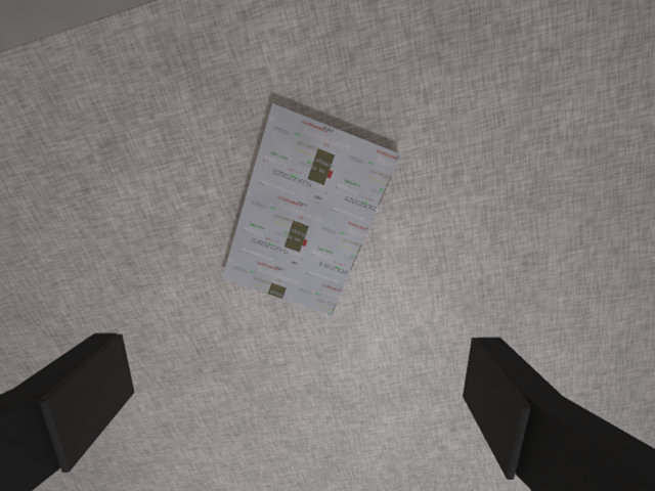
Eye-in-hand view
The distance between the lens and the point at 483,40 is 0.26 metres.
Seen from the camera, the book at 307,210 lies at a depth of 0.29 metres.
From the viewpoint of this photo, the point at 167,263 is 0.33 metres away.
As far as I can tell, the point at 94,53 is 0.27 metres from the camera.
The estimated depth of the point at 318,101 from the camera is 0.28 metres.
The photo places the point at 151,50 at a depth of 0.27 metres.
